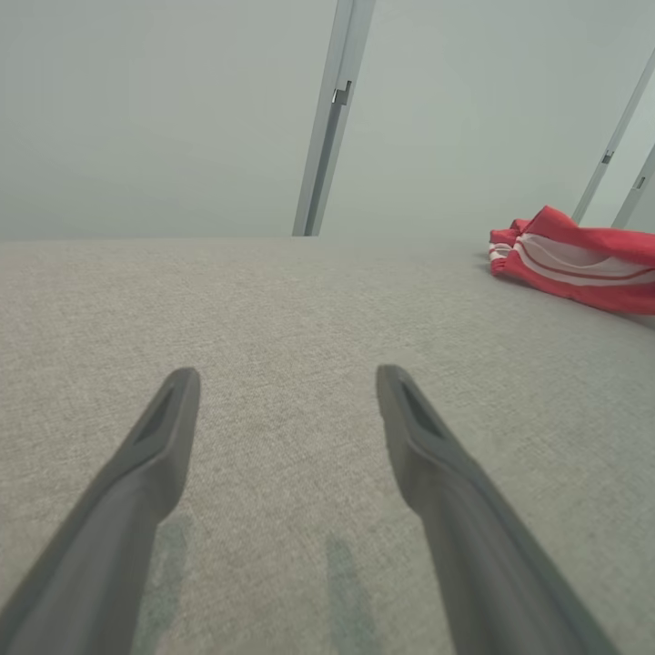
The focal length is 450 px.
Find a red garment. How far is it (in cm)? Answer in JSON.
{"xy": [617, 269], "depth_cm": 34.8}
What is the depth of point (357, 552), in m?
0.129
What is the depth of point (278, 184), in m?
0.692
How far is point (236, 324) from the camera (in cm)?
22.1
